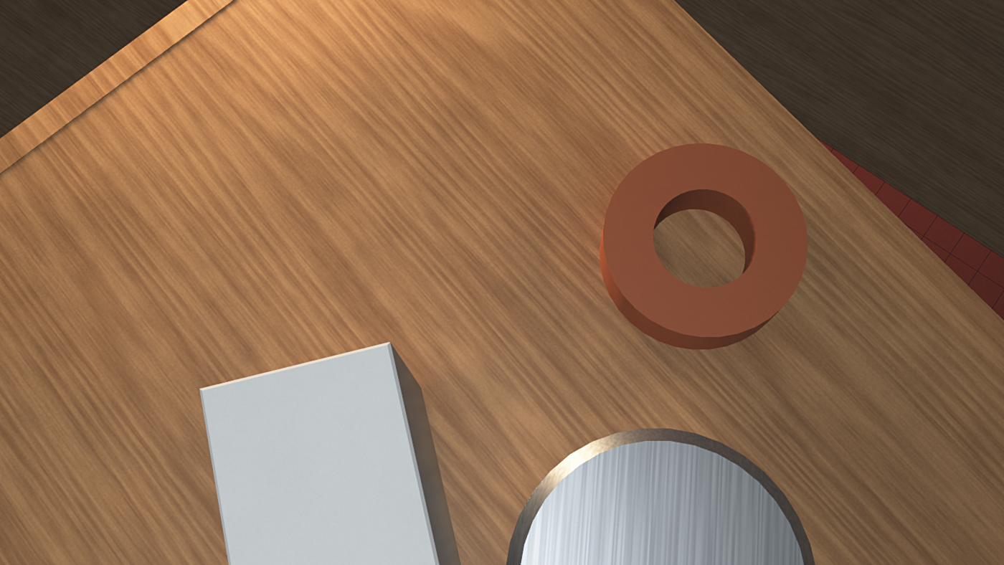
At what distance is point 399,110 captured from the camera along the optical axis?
1.156ft

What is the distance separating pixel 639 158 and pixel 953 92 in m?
1.498

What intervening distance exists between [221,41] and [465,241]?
115 mm

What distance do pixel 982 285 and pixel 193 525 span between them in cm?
71.8

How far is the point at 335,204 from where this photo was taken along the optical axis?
344mm

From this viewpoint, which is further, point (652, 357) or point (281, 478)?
point (652, 357)

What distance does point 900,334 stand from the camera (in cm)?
32.6

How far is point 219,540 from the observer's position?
1.038 ft

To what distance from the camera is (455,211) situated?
0.342 meters

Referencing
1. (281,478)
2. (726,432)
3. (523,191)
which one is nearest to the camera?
(281,478)

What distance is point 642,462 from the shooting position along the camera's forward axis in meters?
0.284

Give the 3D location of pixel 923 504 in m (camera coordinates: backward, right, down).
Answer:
(-0.312, 0.128, 0.068)

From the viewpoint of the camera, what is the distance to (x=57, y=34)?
1735 mm

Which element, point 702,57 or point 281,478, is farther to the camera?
point 702,57

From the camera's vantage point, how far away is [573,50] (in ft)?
1.168

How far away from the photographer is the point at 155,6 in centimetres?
174.3

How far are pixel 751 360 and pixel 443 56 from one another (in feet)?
0.483

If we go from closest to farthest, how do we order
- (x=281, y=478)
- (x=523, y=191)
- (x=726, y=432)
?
1. (x=281, y=478)
2. (x=726, y=432)
3. (x=523, y=191)

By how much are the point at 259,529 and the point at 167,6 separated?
1.667 m

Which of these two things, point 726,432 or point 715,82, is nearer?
point 726,432

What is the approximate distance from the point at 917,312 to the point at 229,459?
0.711ft

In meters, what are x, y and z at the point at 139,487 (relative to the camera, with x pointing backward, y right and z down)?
(-0.322, -0.114, 0.064)

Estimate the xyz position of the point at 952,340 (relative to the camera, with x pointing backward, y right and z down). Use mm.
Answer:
(-325, 143, 18)
